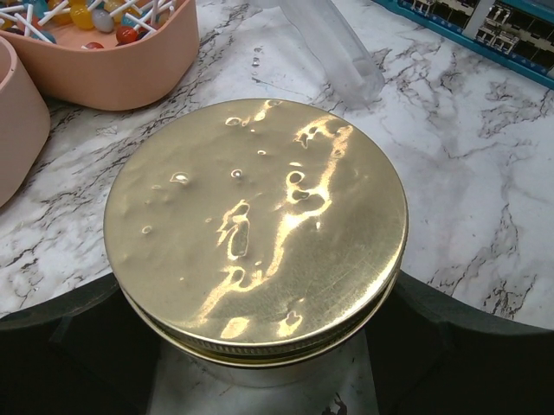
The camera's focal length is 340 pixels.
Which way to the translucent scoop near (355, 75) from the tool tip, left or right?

right

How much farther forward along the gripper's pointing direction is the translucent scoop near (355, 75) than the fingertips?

0.114 meters

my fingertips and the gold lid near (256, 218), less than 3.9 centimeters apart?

no

